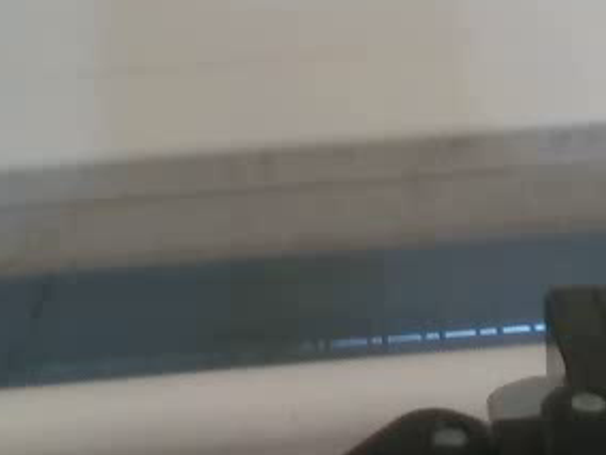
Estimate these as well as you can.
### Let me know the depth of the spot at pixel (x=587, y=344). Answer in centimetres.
I'd estimate 15.5cm.

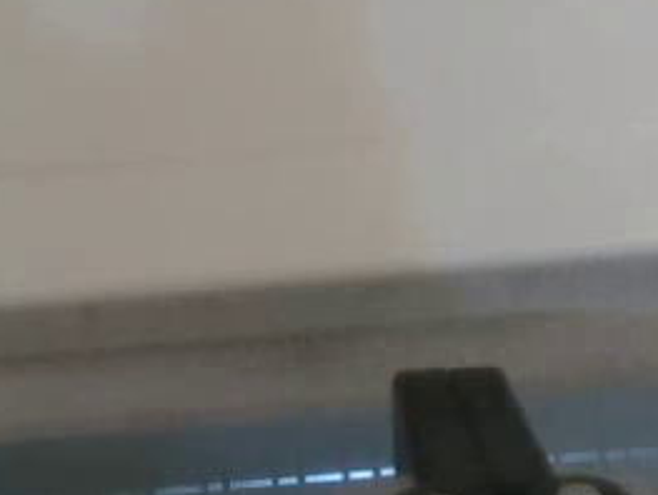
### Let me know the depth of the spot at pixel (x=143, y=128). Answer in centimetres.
I'd estimate 21.3cm.

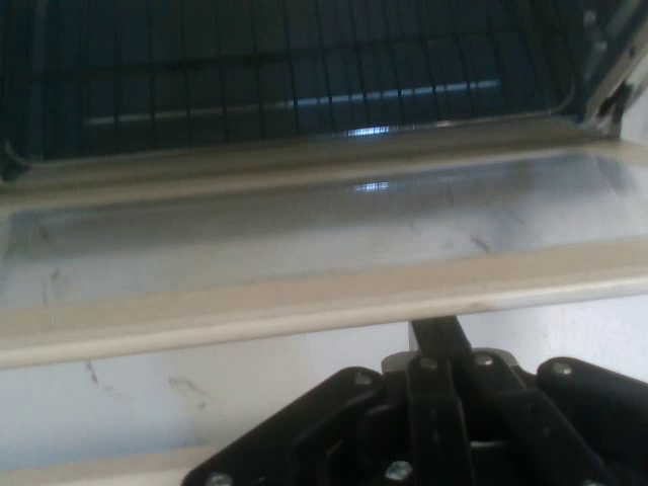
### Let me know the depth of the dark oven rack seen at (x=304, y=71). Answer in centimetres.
I'd estimate 43.6cm.

